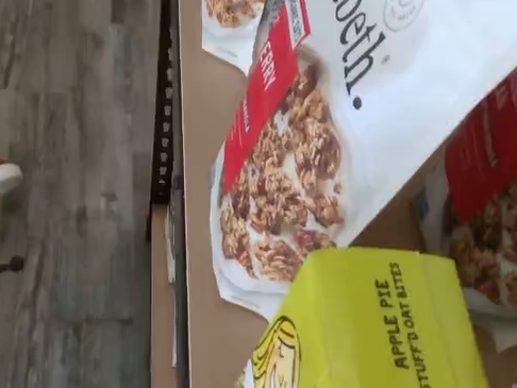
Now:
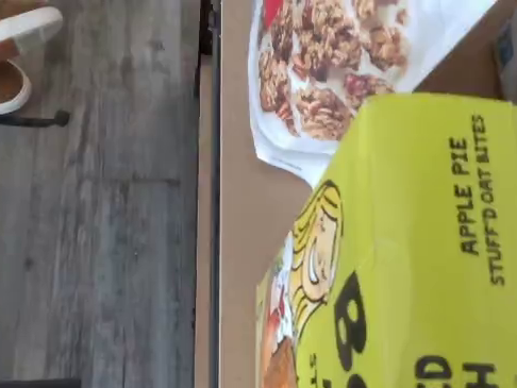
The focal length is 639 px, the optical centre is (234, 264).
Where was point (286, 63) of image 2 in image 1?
[245, 220]
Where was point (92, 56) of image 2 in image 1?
[47, 206]
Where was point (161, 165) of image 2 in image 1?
[114, 306]
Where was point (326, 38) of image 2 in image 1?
[278, 202]
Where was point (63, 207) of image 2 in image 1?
[14, 350]
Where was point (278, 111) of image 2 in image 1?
[238, 258]
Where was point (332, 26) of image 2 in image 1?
[283, 193]
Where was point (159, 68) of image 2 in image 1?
[112, 217]
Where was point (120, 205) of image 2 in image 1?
[73, 346]
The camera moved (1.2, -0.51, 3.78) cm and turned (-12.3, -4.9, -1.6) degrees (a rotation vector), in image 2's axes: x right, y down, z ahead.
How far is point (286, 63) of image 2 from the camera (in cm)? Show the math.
Same point in image 1: (245, 220)
Lens distortion: small
With the camera's turn undone = (245, 220) rotated by (12.3, 4.9, 1.6) degrees = (305, 78)
Shift in x = 305 − 286 = 19 px
Pixels from centre = 305 − 234 = 71 px
Depth = (focal length × move right − pixels from centre × move ahead) ÷ shift = (639 × 1.2 − 71 × 3.78) ÷ 19 = (766.8 − 268.38) ÷ 19 = 498.42 ÷ 19 = 26.2 cm
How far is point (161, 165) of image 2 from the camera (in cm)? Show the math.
Same point in image 1: (114, 306)
Lens distortion: small
With the camera's turn undone = (114, 306) rotated by (12.3, 4.9, 1.6) degrees = (170, 166)
Shift in x = 170 − 161 = 9 px, too small to triangulate
Depth ≈ 112.8 cm
